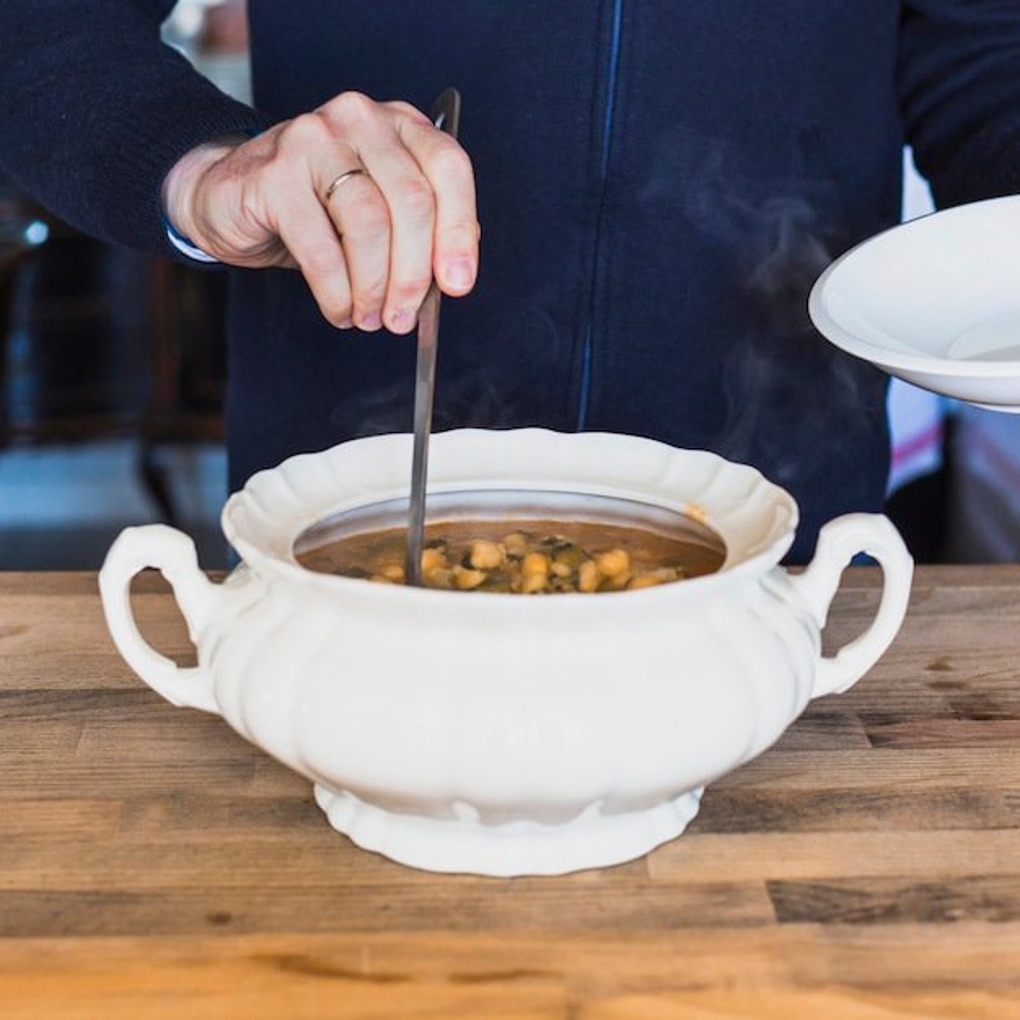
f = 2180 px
Let me know the depth of the spot at pixel (x=328, y=818). Use metres. Leave out the unit.
=> 0.964
Which sits closer to the camera, the scalloped rim of tureen @ (x=510, y=468) or the white ceramic tureen @ (x=497, y=663), in this frame?
=> white ceramic tureen
I need to know: is the metal ladle over 0.5 m from the camera? (Y/N)
=> Y.
What distance separates the tureen pedestal base from the camera (metres)? Leave out the unit.
=> 0.927
I'm checking: the spot at pixel (x=657, y=323) further than 0.6 m from the camera? (Y/N)
=> Y.
So how far away from us is the spot at pixel (x=183, y=722) in this picture (metres)? Leave out the unit.
=> 1.055
depth from camera for the spot at pixel (x=382, y=561)
Use metres. Leave out the unit.
=> 0.990
